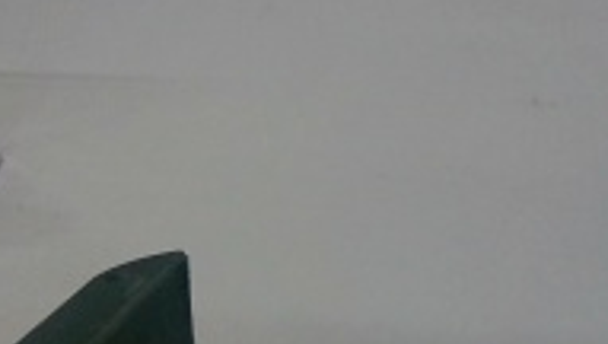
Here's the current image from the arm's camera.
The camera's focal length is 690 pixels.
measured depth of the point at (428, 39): 271 mm
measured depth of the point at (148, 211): 236 mm
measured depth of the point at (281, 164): 239 mm
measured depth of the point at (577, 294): 174 mm
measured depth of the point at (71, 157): 266 mm
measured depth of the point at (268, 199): 228 mm
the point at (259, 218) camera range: 222 mm
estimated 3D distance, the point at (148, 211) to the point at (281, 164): 46 mm
